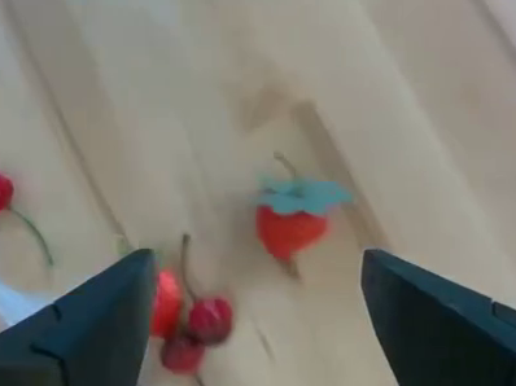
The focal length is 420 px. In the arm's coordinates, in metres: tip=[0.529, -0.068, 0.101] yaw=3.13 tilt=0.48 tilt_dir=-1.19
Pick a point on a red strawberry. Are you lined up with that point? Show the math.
Red strawberry: pixel (288, 231)
Where the gripper would land: (291, 251)
Gap right in the picture ≈ -0.001 m
Gap up in the picture ≈ 0.010 m
Picture right, in the arm's axes = (cos(yaw), sin(yaw)) = (cos(3.13), sin(3.13)) = (-1.000, 0.012)
Picture up, in the arm's axes = (-sin(yaw), cos(yaw)) = (-0.012, -1.000)
Move = gap right × picture right + gap up × picture up = -0.001 × (-1.000, 0.012) + 0.010 × (-0.012, -1.000) = (0.001, -0.010) m
New position = tip + move = (0.529, -0.068) + (0.001, -0.010) = (0.530, -0.078) m
Distance to move = √(0.001² + (-0.010)²) = 0.010 m
Lined up (within 0.02 m)? 0.010 < 0.02, so yes
